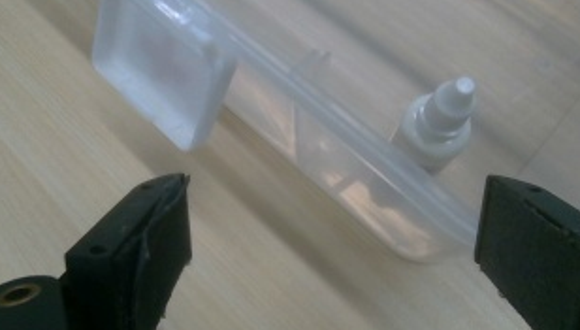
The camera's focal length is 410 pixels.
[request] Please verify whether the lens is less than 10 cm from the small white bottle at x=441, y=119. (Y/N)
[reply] N
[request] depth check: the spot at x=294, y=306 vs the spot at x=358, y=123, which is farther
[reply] The spot at x=294, y=306
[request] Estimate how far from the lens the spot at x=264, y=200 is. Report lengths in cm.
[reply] Approx. 22 cm
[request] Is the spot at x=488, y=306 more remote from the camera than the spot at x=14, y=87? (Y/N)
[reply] N
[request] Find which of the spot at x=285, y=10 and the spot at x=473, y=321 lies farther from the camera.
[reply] The spot at x=285, y=10
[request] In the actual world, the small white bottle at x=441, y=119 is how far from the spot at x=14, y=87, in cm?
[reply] Approx. 24 cm
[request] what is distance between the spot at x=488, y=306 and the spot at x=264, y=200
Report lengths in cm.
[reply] Approx. 13 cm
